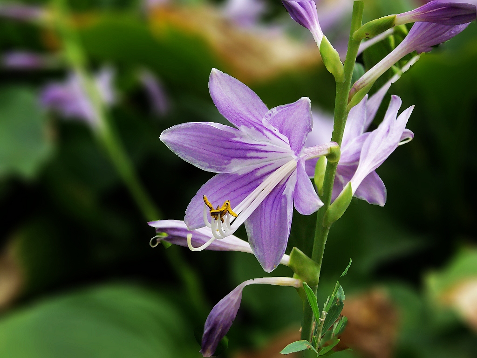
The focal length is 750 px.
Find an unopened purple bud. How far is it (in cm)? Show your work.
Position in the image: (407, 46)
Edges: (349, 96), (467, 23)
Span in pixels = √((467 - 349)² + (96 - 23)²) = 139 px
True span ≈ 3.4 cm
Distance from the camera = focal length · true span / span in pixels = 750 · 3.4 / 139 = 18.3 cm
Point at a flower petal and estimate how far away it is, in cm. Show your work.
Position in the image: (219, 147)
Edges: (160, 137), (289, 157)
Span in pixels = √((289 - 160)² + (157 - 137)²) = 131 px
True span ≈ 3.2 cm
Distance from the camera = focal length · true span / span in pixels = 750 · 3.2 / 131 = 18.3 cm
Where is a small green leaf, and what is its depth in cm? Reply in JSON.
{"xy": [312, 300], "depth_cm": 17.5}
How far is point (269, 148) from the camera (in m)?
0.195
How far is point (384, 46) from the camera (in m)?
0.191
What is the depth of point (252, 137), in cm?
18.7
